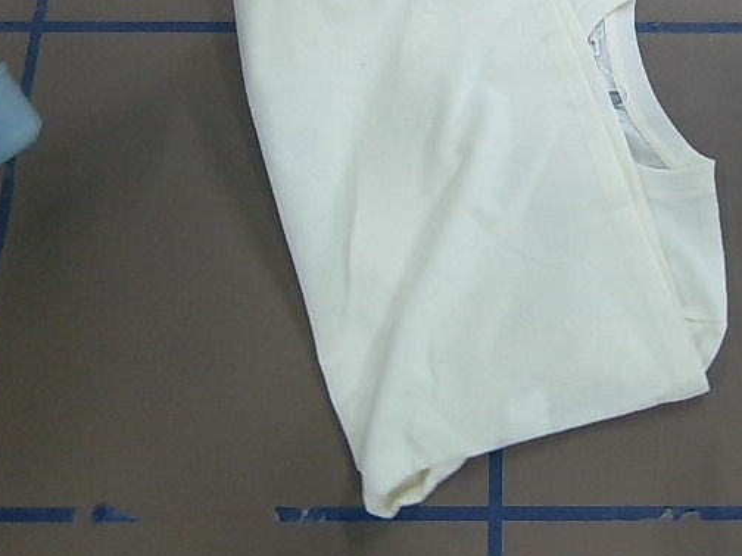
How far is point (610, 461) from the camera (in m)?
0.770
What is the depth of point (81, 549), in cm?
74.3
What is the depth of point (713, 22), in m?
0.900
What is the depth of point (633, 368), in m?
0.787
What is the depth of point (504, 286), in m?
0.801
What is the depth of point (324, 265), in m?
0.792
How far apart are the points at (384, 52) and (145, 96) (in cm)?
20.6
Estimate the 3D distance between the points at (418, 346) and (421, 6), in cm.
30.3
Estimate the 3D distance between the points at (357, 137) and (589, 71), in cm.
20.3
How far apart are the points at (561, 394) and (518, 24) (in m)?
0.320
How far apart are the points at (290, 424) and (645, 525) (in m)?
0.276
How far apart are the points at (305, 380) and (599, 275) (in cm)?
24.2
